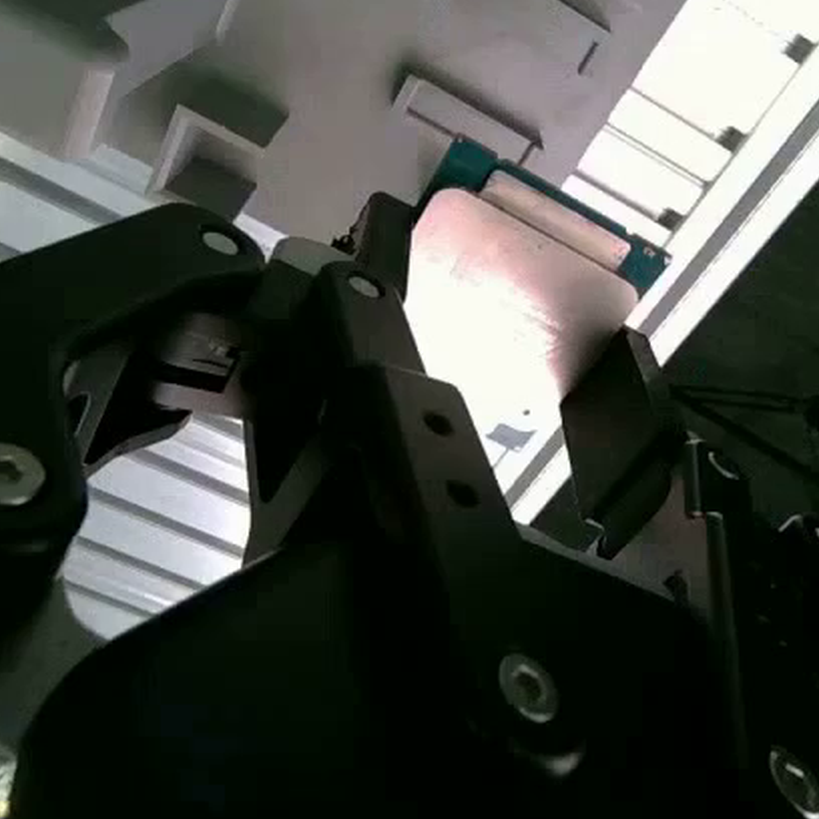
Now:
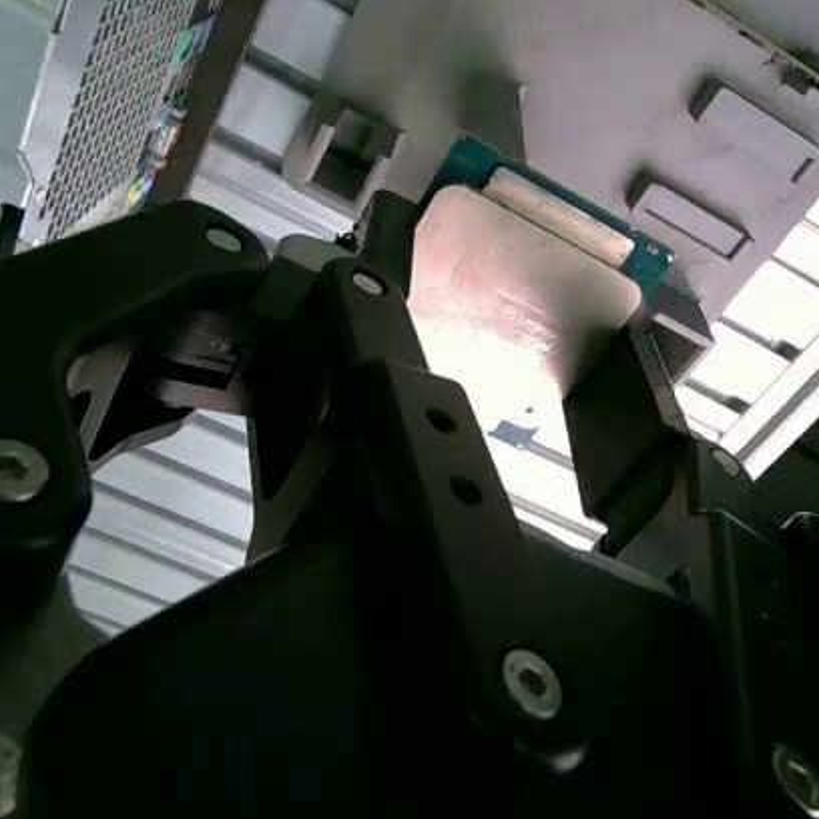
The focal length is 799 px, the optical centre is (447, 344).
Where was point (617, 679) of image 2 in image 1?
on the gripper
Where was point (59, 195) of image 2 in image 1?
out of view
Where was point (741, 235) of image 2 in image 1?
hidden
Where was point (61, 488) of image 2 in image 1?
on the gripper
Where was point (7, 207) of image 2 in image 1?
out of view
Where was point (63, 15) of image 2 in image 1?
out of view
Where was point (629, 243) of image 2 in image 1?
moved
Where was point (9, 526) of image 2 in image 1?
on the gripper
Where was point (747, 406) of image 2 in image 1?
hidden
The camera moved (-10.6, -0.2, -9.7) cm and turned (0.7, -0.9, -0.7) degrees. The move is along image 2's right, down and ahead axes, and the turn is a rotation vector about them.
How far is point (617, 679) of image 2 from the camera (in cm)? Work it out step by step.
Same point in image 1: it moves with the camera, so can't triangulate
Depth ≈ 7.6 cm
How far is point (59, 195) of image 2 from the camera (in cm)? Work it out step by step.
Same point in image 1: out of view, so can't triangulate
Depth ≈ 23.6 cm
